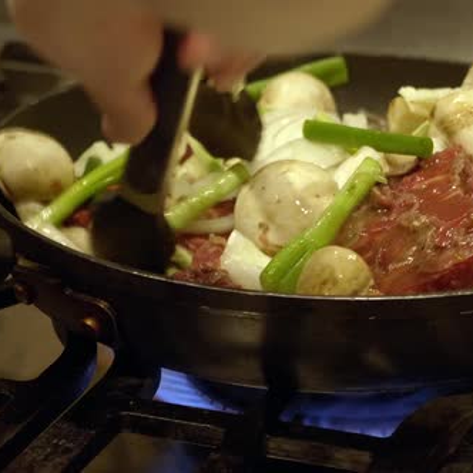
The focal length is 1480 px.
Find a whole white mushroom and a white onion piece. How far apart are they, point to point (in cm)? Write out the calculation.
Whole white mushroom: at (282, 203), depth ≈ 59.8 cm
White onion piece: at (244, 261), depth ≈ 59.8 cm
Offset in the image plane ≈ 2.8 cm
Depth offset = 59.8 - 59.8 = 0.0 cm
Straight-line distance = √(offset in the image plane² + depth offset²) = √(2.8² + 0.0²) = 2.8 cm
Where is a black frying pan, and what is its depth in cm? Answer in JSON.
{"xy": [345, 322], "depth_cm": 53.2}
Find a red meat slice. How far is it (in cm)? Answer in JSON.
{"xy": [432, 231], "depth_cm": 58.7}
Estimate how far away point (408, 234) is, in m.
0.591
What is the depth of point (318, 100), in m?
0.721
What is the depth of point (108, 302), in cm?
55.8
